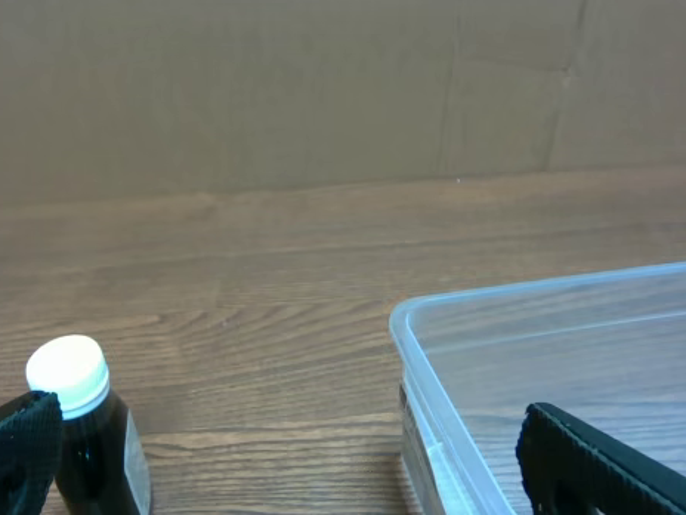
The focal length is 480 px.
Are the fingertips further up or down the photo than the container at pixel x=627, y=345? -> Down.
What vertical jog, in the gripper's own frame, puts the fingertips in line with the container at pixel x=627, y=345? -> 0.099 m down.
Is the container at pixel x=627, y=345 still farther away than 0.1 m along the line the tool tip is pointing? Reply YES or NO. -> YES.
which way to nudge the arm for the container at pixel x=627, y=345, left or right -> Right.
